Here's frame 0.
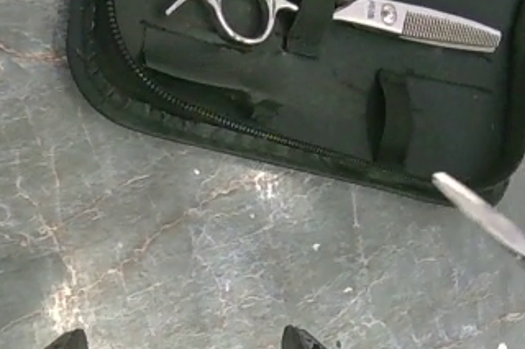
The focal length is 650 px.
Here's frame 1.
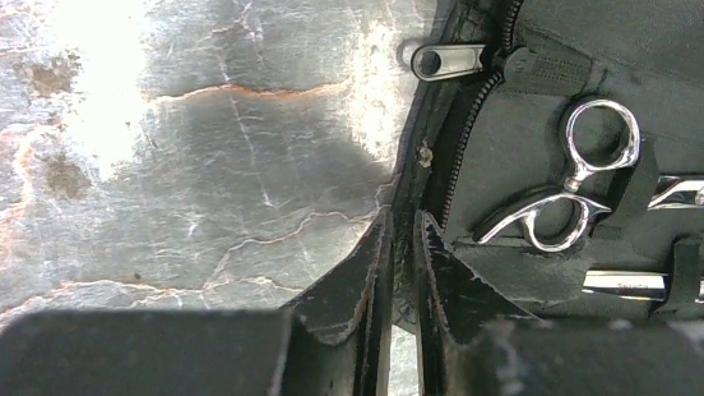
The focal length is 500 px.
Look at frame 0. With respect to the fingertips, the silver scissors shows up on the right side of the frame.
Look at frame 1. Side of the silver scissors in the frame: right.
